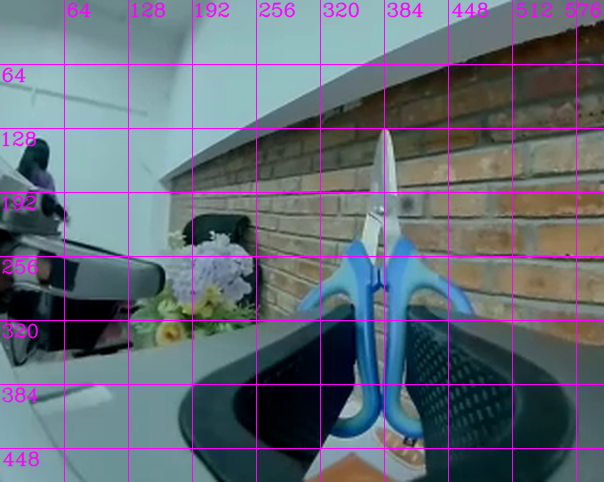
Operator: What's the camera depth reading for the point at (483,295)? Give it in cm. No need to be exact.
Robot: 38 cm.
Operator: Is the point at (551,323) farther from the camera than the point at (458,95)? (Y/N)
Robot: N.
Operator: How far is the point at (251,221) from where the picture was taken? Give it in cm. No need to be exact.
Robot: 112 cm.
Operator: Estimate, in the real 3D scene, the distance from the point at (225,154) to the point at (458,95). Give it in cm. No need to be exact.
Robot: 127 cm.
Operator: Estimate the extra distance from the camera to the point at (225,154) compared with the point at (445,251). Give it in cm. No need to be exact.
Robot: 101 cm.
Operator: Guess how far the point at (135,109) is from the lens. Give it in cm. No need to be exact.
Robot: 277 cm.
